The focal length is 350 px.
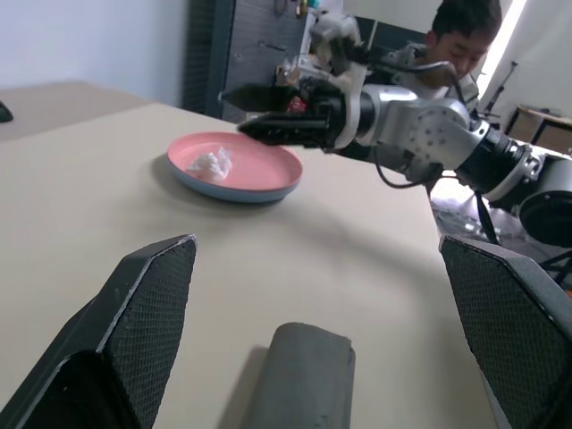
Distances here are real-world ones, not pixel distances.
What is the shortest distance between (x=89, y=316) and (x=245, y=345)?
0.22m

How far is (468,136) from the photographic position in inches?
13.68

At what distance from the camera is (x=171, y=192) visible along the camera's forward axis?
0.44 m

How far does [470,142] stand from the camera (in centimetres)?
34.9

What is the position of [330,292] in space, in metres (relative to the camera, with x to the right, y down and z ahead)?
(0.042, 0.075, 0.343)

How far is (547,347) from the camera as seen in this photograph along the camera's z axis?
61 millimetres

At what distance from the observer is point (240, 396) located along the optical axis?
0.23 meters

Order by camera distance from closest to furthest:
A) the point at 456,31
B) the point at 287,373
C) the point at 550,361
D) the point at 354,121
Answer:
the point at 550,361 → the point at 287,373 → the point at 354,121 → the point at 456,31

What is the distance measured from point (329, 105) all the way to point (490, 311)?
11.30 inches

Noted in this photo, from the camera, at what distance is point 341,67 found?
0.33 m

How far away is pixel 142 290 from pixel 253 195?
0.37 meters

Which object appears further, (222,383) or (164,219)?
(164,219)

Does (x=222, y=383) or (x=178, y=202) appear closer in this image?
(x=222, y=383)

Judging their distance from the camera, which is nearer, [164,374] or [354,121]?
[164,374]

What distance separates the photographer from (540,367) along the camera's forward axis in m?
0.06

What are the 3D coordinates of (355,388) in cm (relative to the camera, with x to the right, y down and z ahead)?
(4.9, 12.6, 25.3)

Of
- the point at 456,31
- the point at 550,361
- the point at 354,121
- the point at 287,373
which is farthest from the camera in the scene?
the point at 456,31

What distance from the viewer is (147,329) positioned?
0.07 metres

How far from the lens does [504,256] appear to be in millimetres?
77

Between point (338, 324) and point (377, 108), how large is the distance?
8.71 inches

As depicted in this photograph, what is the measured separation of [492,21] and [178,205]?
900 mm

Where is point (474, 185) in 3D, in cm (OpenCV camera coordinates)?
(19.9, -3.2, 37.3)

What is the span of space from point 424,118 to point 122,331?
356mm
